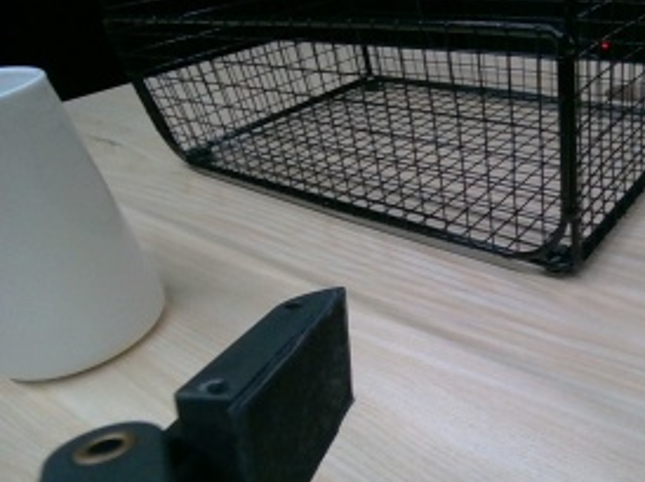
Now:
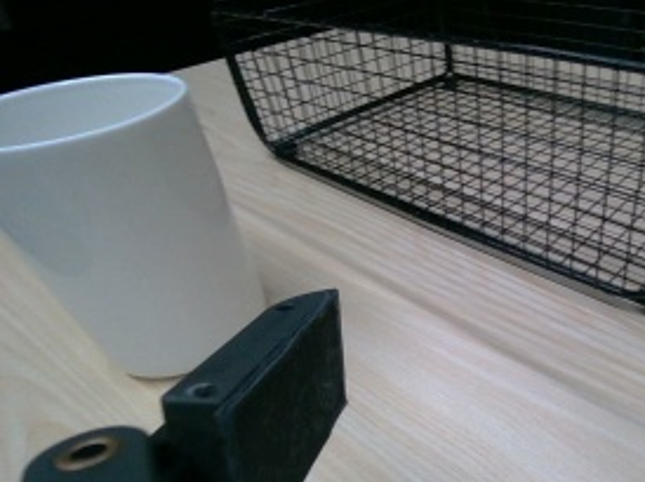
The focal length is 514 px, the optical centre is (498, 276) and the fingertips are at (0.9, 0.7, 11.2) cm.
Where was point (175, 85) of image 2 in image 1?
[33, 75]
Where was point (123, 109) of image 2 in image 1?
out of view
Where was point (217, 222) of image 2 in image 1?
[106, 223]
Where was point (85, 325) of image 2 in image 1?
out of view
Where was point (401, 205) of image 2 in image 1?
[311, 198]
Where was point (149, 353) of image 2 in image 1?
[39, 359]
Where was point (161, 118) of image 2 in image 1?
[9, 104]
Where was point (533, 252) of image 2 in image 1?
[434, 228]
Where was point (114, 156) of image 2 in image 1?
out of view
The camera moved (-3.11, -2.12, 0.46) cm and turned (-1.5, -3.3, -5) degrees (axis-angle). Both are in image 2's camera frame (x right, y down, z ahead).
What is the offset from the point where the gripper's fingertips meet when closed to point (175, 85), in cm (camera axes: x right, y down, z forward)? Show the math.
Same point in image 1: (33, 75)
Lens distortion: small
With the camera's turn undone = (33, 75) rotated by (1.5, 3.3, 5) degrees = (98, 32)
Disparity in x = 98 - 175 = -77 px
Pixels from centre = 98 - 498 = -400 px
Depth = (focal length * move right - pixels from centre * move ahead) / disparity = (514 * (-3.11) - (-400) * 0.46) / (-77) = (-1598.54 - (-184)) / (-77) = -1414.54 / (-77) = 18.4 cm
Right of the camera: about -11.7 cm
Down from the camera: about -6.9 cm
From the fingertips = (right, down, depth) - fingertips = (-11.7, -6.9, 18.4) - (0.9, 0.7, 11.2) = (-12.6, -7.6, 7.2) cm
Between the fingers? no
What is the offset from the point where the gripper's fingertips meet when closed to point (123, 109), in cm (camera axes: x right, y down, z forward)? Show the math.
Same point in image 1: out of view, so can't triangulate
Depth: about 20.0 cm
Right of the camera: about -14.8 cm
Down from the camera: about -6.6 cm
From the fingertips = (right, down, depth) - fingertips = (-14.8, -6.6, 20.0) - (0.9, 0.7, 11.2) = (-15.7, -7.3, 8.8) cm
Between the fingers? no
